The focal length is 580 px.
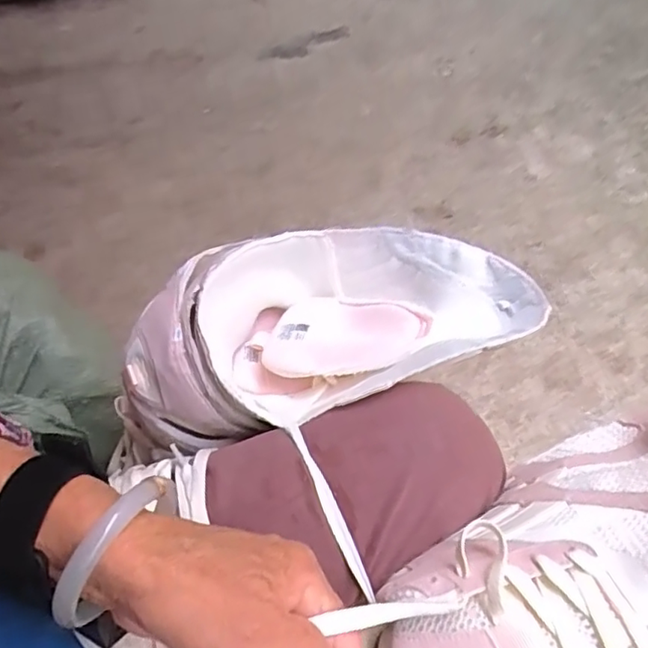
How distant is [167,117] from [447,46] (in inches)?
24.56

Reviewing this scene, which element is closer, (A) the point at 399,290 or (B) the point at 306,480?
(B) the point at 306,480

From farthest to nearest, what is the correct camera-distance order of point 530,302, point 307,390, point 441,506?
1. point 307,390
2. point 530,302
3. point 441,506

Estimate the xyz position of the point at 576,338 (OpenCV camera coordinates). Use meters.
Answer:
(0.364, 0.021, 0.833)

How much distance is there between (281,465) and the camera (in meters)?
0.332

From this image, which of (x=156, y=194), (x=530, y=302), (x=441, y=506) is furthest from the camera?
(x=156, y=194)

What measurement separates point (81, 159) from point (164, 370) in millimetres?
930

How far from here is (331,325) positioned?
443 millimetres

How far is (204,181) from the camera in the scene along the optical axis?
41.93 inches

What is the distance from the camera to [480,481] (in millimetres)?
330

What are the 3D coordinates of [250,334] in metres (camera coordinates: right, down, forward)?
(-0.060, 0.008, 0.471)

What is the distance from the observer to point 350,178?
41.68 inches

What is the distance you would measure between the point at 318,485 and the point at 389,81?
103.1cm

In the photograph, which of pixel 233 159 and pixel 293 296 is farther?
pixel 233 159

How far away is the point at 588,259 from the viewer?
3.003 feet

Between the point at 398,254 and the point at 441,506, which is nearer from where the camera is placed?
the point at 441,506

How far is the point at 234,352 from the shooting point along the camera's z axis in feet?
1.534

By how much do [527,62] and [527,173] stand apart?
1.096ft

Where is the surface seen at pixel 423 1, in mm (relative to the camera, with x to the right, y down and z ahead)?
(231, -747, 1337)

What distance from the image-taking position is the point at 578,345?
2.719 ft

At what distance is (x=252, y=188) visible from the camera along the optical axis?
1.069m

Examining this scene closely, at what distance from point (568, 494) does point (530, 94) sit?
101.8 cm

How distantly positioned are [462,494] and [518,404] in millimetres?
494
